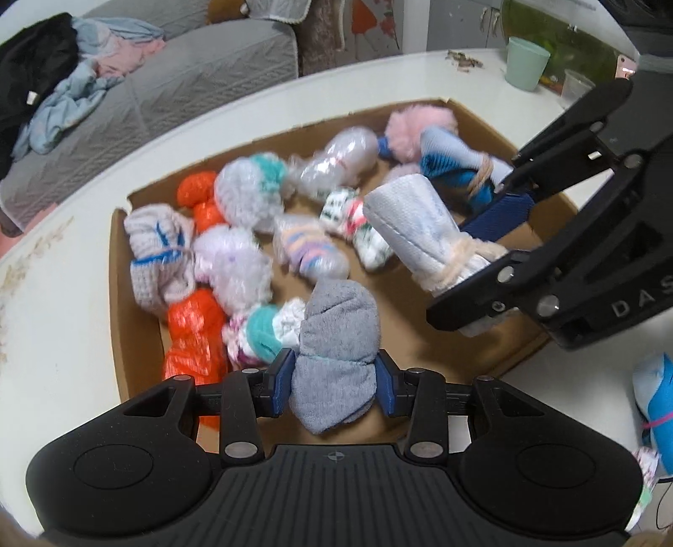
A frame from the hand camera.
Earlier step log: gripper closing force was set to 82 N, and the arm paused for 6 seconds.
Q1. Straight-line distance, the shallow cardboard box seen at <115, 269> to the surface at <176, 271> in cm?
A1. 4.1

Q2. How much farther into the scene does the green cup seen at <525, 63> lie than the shallow cardboard box seen at <115, 269> in cm?
A2. 17.3

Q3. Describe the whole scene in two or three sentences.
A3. A shallow cardboard box on a white table holds many small bundles of cloth and plastic, tied around the middle. A black gripper in the foreground is at a grey bundle, while another black robot arm reaches in from the right with a whitish bundle. Behind the table is a grey sofa with clothes piled on it.

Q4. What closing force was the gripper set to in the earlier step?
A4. 82 N

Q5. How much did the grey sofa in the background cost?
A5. Can't tell from the photo.

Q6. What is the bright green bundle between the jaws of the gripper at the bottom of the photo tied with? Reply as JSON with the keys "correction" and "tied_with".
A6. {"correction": "The bundle between the jaws is grey, not bright green.", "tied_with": "a thin, light-coloured band around its middle"}

